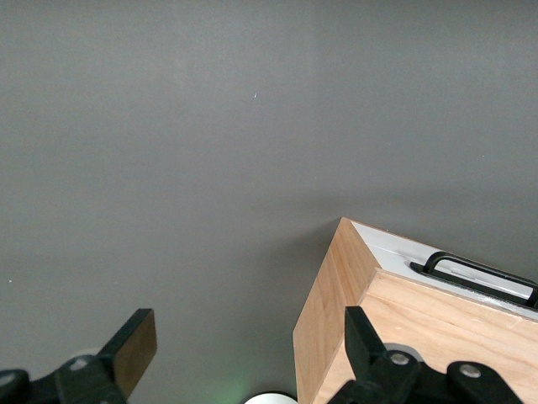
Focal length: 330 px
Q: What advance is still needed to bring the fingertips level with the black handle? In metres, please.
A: 0.257 m
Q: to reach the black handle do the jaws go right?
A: yes
